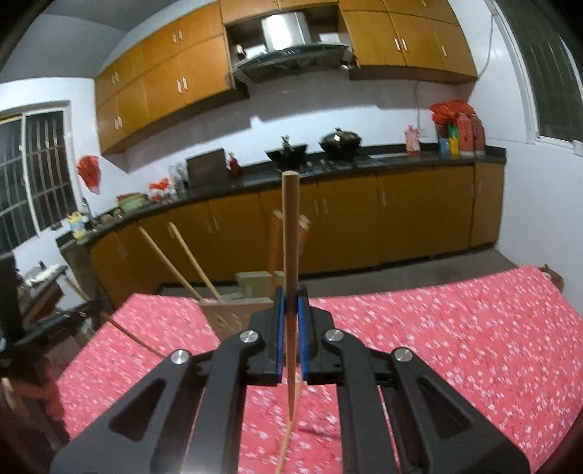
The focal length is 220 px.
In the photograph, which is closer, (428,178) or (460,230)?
(428,178)

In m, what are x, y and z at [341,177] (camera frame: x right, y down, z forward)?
(0.312, -0.365, 1.307)

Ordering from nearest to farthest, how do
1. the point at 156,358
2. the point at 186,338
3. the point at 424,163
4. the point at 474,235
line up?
the point at 156,358
the point at 186,338
the point at 424,163
the point at 474,235

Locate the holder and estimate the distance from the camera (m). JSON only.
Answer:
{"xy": [232, 313], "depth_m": 0.287}

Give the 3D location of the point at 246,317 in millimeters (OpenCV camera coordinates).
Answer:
(-61, 109, 287)

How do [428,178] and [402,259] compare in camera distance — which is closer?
[428,178]

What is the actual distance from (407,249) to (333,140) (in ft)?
3.03

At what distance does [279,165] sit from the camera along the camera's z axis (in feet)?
5.18

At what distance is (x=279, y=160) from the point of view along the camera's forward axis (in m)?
1.53

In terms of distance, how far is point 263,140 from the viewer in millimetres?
1793

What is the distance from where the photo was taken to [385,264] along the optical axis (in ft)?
5.19

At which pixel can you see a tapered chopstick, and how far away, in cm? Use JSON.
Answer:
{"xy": [289, 237], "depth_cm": 9.5}

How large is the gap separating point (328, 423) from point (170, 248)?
1.77 m

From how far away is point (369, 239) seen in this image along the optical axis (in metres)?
1.44

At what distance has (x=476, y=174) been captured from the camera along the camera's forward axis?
1142 mm

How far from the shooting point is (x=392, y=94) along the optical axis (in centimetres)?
149.3

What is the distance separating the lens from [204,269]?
168.6 cm

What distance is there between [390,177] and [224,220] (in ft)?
3.70

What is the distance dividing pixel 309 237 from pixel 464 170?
1.23 metres
